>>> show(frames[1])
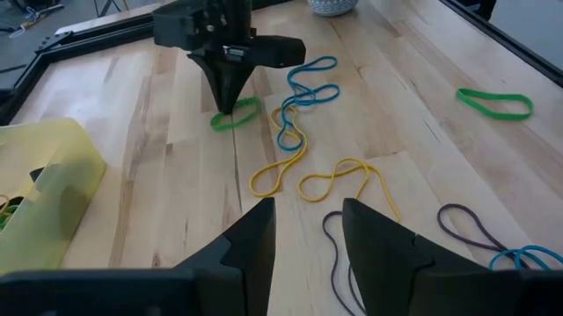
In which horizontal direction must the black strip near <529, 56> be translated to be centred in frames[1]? left
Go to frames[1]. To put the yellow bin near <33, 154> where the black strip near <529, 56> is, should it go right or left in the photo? right
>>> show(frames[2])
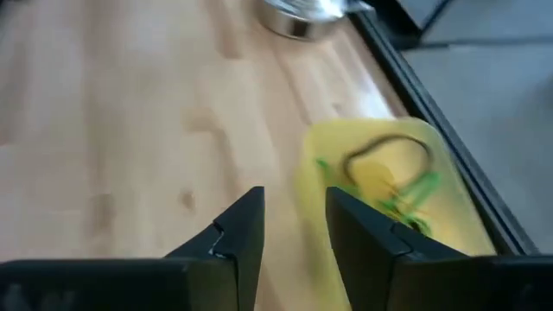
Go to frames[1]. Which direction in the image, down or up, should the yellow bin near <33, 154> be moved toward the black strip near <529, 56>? up
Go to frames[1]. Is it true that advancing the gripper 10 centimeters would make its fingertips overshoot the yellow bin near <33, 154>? no
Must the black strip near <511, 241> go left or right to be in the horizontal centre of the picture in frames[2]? left
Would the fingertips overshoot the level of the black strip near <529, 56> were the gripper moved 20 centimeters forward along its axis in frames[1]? no
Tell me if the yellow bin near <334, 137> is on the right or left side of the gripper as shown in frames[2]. right
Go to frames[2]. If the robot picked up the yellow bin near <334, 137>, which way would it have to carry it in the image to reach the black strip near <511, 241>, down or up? down
